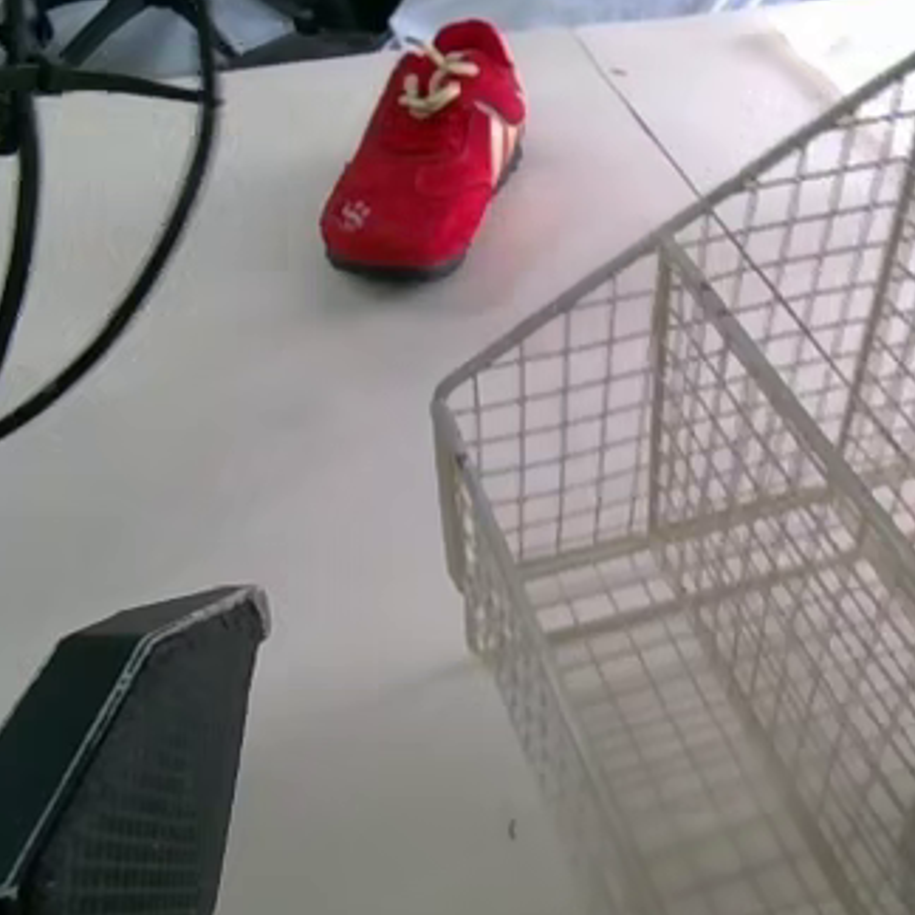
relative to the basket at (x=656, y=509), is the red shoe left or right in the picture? Left
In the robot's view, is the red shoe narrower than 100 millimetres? Yes
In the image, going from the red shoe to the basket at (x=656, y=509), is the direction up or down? Down
